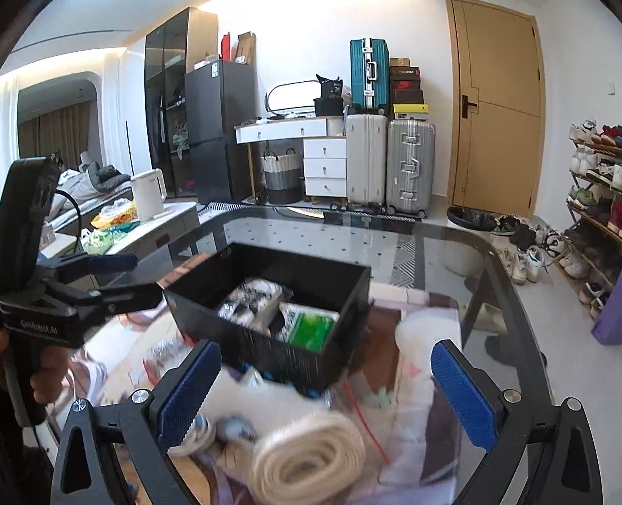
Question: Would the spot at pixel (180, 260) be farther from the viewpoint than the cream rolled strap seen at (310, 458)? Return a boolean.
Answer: True

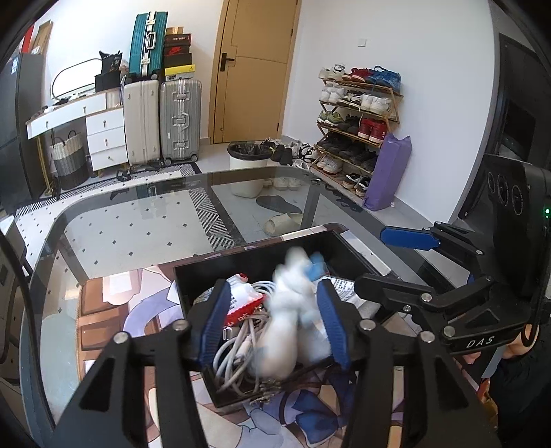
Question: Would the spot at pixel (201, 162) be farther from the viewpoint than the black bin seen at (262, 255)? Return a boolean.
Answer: True

